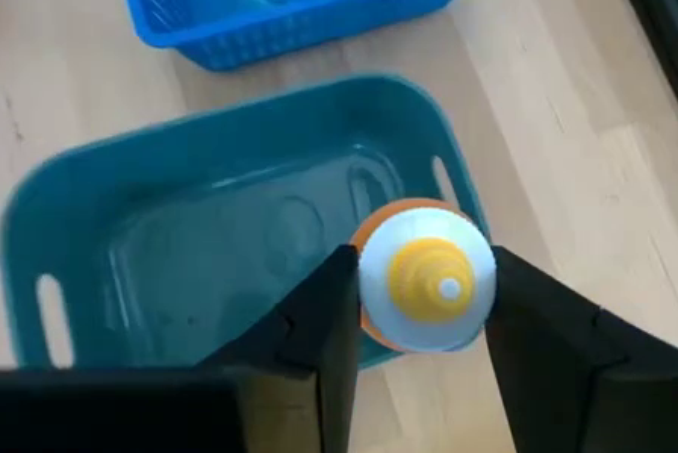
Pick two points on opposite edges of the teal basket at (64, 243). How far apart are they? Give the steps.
Actual size ~ 15.6 cm
Opposite edges: (4, 290), (465, 166)
Size in pixels = sqrt((465 - 4)**2 + (290 - 166)**2) = 477 px
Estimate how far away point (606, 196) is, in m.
0.244
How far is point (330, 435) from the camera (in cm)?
7.0
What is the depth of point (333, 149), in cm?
22.7
